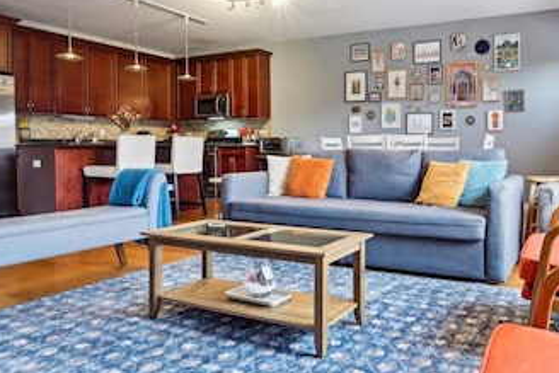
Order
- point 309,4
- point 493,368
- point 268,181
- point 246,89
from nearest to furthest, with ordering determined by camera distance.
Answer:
point 493,368, point 268,181, point 309,4, point 246,89

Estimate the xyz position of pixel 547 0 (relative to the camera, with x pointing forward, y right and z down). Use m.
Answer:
(4.33, 2.99, -2.08)

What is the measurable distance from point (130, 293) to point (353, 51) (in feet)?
15.1

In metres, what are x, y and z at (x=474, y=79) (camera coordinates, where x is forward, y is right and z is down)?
(5.23, 2.50, -1.38)

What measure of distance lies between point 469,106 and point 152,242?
441 cm

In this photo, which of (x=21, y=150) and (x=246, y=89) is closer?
(x=21, y=150)

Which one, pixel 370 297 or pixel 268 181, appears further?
pixel 268 181

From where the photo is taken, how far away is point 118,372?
75.2 inches

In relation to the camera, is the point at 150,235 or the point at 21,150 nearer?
the point at 150,235

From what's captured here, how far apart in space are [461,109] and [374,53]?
1.48 metres

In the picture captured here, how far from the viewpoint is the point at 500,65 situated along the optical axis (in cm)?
503

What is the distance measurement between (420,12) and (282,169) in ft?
9.31

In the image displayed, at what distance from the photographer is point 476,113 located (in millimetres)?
5299

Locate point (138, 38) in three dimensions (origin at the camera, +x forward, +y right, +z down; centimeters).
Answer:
(694, -192, -218)

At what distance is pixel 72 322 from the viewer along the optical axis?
2.46 meters

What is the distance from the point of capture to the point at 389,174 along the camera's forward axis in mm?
3550

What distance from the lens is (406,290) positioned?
2557 millimetres

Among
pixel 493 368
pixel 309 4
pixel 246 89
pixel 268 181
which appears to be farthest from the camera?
pixel 246 89

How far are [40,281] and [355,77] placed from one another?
14.6 ft

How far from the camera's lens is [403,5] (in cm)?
491

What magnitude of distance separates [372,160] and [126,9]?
3611 millimetres

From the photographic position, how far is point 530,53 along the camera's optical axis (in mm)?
4805

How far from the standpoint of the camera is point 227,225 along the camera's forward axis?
2691mm
